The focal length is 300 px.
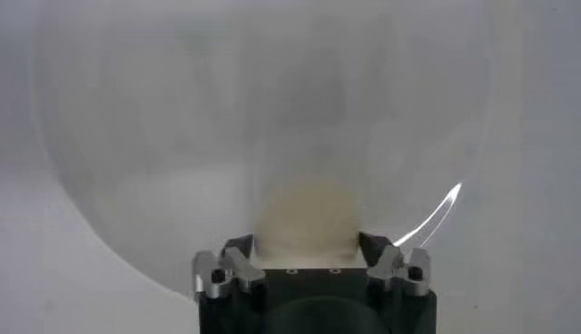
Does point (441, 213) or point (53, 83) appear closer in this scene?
point (53, 83)

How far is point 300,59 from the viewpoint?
21.9 centimetres

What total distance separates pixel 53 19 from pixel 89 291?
7.59 inches

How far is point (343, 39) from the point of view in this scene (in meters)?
0.220

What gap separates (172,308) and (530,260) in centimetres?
32.6

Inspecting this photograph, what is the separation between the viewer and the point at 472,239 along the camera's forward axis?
0.267 meters

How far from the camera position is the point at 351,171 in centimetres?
23.8

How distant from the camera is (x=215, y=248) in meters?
0.231

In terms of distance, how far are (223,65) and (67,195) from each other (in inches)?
5.63

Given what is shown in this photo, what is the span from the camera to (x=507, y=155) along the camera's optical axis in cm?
25.5

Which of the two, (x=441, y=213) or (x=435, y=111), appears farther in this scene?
(x=441, y=213)

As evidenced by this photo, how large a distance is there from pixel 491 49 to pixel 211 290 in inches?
10.51

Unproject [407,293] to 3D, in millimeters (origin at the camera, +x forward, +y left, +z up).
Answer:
(146, -56, -59)

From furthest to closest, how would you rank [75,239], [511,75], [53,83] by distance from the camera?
[511,75], [75,239], [53,83]

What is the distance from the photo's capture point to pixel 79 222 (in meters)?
0.222

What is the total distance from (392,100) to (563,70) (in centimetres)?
15.8

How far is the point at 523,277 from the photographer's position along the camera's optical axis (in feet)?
0.924

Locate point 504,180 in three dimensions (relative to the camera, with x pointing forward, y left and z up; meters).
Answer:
(0.260, -0.186, -0.007)

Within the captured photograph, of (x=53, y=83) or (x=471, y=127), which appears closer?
(x=53, y=83)

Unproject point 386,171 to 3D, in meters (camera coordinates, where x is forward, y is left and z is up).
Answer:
(0.240, -0.075, 0.001)

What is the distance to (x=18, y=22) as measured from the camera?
0.646 ft

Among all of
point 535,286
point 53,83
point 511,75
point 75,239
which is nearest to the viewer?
point 53,83

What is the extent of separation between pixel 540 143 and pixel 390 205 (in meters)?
0.149
